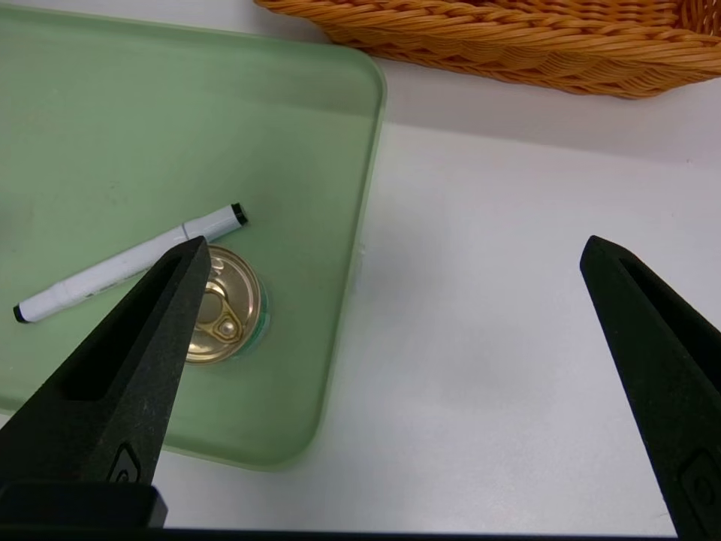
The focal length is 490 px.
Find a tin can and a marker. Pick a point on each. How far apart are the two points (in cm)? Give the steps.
Tin can: pixel (232, 314), depth ≈ 26.4 cm
Marker: pixel (116, 269), depth ≈ 29.6 cm
Difference across the image ≈ 8.3 cm
Depth difference = 29.6 - 26.4 = 3.2 cm
Total distance = √(difference across the image² + depth difference²) = √(8.3² + 3.2²) = 8.9 cm
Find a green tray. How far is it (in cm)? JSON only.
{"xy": [72, 130], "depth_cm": 33.3}
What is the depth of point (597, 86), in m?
0.30
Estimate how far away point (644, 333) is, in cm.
9.0
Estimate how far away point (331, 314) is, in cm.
29.6
